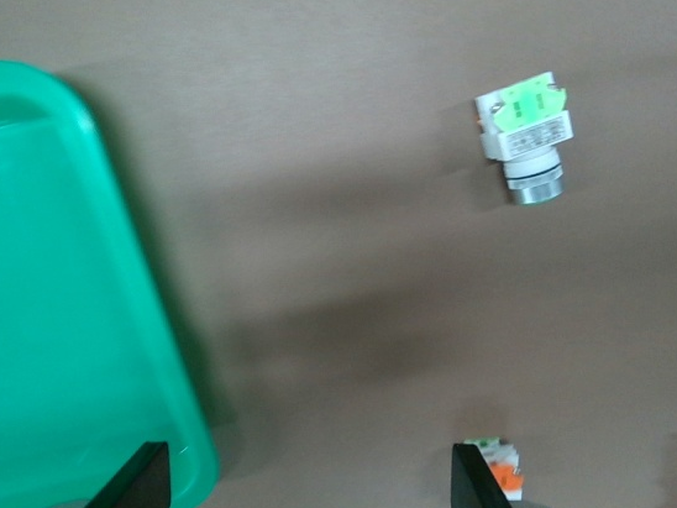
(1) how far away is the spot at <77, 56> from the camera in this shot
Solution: Approximately 24.8 centimeters.
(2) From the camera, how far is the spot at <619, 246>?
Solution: Approximately 28.7 centimeters.
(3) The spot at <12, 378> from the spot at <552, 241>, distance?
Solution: Approximately 33.9 centimeters.
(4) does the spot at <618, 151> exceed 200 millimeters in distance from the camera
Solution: Yes.
